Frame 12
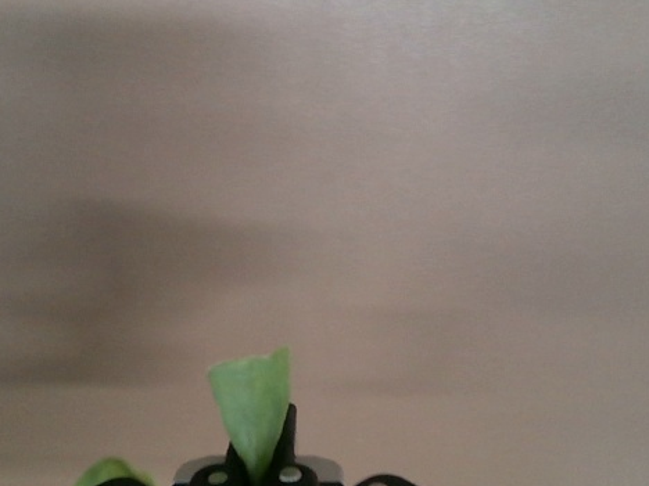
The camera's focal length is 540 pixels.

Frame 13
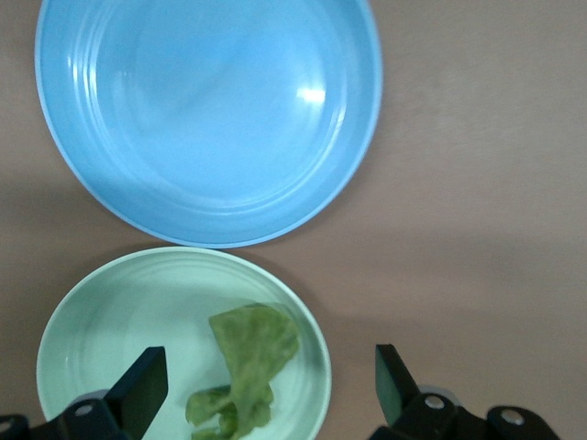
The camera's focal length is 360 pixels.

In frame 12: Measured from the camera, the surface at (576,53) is 26.0 centimetres away.
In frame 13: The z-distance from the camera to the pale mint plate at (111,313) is 23.9 centimetres.
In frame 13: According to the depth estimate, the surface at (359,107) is 21.5 centimetres from the camera.
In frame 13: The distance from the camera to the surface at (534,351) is 27.5 centimetres.
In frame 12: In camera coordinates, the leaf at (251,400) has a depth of 13.2 centimetres.
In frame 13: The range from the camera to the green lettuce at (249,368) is 24.3 centimetres.
